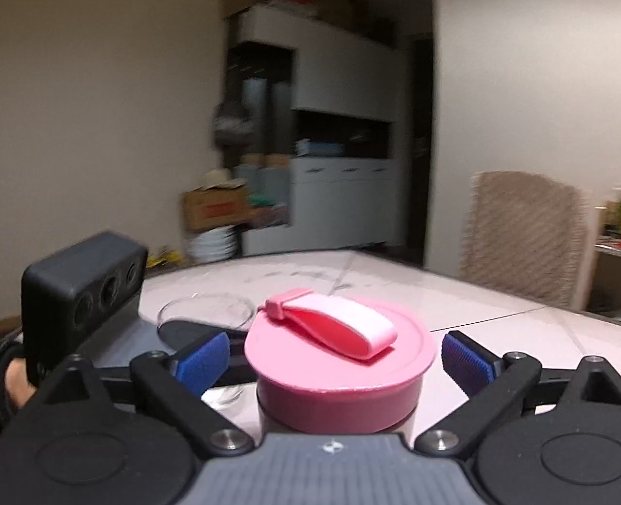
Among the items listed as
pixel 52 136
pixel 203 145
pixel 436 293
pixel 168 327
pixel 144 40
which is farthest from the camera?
pixel 203 145

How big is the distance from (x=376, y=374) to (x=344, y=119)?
306.1cm

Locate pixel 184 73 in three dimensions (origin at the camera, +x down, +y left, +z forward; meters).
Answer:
(-1.193, 0.871, 2.106)

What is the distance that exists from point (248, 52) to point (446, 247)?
1.906 metres

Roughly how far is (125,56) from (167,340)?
2338 mm

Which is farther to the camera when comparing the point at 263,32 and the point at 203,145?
the point at 203,145

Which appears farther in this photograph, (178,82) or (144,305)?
(178,82)

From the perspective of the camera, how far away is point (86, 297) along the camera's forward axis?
13.9cm

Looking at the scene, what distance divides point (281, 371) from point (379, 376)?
0.130 feet

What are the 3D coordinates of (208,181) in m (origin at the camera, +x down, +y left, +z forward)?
(-0.470, 0.686, 2.306)

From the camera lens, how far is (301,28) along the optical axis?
2.203 metres

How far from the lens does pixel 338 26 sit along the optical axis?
2.410 meters

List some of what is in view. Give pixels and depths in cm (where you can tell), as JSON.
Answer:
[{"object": "cap", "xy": [338, 358], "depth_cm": 14.9}, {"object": "clear glass bowl", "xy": [207, 311]}]

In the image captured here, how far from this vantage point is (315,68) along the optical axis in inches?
93.62

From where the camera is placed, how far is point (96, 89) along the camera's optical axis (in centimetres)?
175.8

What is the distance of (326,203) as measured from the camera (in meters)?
2.690

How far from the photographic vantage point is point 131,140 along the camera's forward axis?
2003mm

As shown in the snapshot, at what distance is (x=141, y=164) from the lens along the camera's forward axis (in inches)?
82.10
